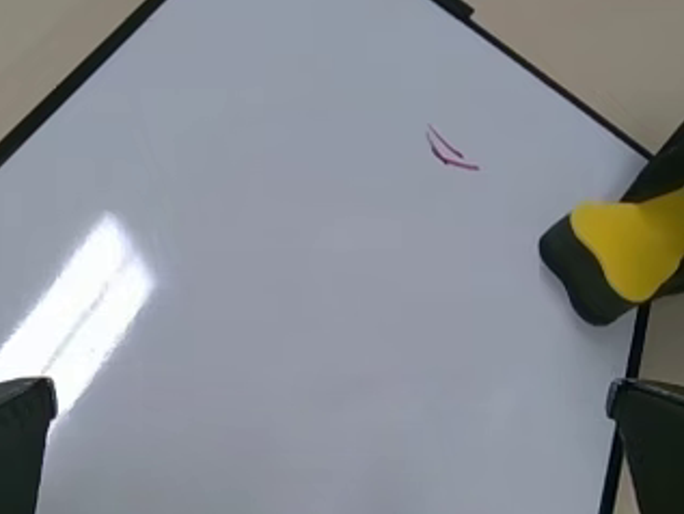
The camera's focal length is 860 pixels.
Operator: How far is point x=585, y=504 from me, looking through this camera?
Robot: 0.231 metres.
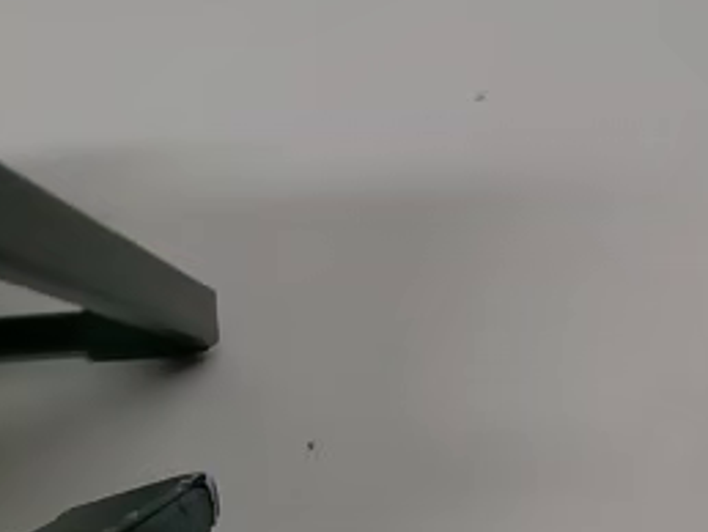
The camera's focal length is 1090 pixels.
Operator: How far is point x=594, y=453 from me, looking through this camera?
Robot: 0.163 metres.
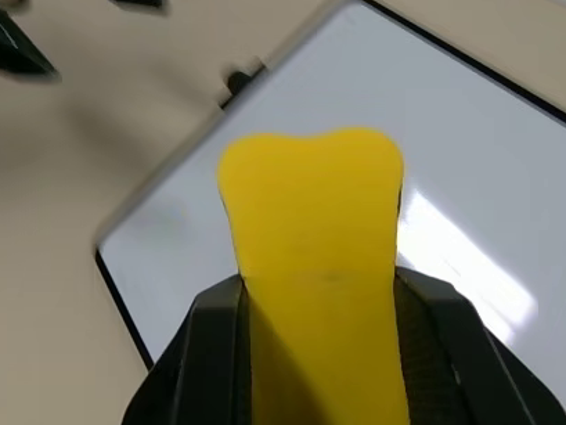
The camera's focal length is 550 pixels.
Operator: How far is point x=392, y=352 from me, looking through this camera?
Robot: 0.093 metres.
